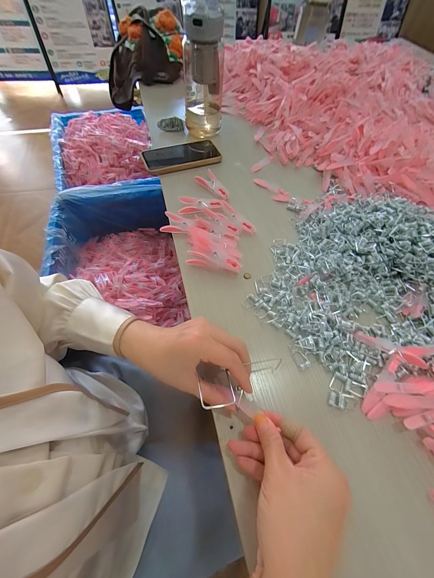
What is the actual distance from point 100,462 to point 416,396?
334mm

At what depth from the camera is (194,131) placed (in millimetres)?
543

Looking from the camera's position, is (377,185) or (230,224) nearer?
(230,224)

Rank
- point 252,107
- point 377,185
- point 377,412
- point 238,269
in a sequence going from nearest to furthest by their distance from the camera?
1. point 377,412
2. point 238,269
3. point 377,185
4. point 252,107

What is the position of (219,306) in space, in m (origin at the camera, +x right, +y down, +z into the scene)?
(0.004, 0.024, 0.328)

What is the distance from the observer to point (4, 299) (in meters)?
0.21

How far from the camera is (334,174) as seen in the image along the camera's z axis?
0.48 m

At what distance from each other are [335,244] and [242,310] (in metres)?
0.19

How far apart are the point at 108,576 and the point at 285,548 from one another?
11.66 inches

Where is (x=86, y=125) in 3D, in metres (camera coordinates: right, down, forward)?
(-0.615, -0.767, 1.115)

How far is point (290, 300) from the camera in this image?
1.064 ft

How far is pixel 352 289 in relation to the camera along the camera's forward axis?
34.3cm

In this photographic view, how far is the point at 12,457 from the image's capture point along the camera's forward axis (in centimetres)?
16.3

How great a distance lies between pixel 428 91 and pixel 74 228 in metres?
1.27

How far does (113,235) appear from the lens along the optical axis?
39.70 inches

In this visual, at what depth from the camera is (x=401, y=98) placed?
0.67 m

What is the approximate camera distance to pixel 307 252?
1.223 ft

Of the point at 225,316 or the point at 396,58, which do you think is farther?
the point at 396,58

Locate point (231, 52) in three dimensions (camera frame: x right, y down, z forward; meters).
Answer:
(0.044, -0.696, 0.698)

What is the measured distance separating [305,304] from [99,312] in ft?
0.90

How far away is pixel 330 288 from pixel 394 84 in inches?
31.37

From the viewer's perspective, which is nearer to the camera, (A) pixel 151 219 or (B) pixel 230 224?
(B) pixel 230 224

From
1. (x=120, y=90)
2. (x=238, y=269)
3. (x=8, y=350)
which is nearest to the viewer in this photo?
(x=8, y=350)
